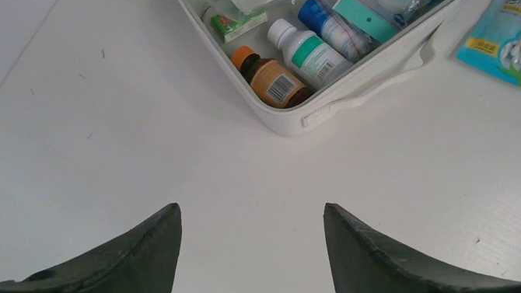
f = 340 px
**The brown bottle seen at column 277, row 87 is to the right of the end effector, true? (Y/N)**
Y

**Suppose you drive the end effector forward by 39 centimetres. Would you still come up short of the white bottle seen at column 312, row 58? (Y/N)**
N

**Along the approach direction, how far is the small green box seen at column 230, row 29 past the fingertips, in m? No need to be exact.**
0.30 metres

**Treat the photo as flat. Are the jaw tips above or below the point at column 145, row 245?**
above

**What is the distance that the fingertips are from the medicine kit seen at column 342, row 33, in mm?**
279 millimetres

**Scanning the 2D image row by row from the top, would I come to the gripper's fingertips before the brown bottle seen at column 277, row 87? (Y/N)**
N

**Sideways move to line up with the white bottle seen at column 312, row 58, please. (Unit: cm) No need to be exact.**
6 centimetres right

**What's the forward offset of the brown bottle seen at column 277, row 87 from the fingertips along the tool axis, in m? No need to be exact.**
0.21 metres

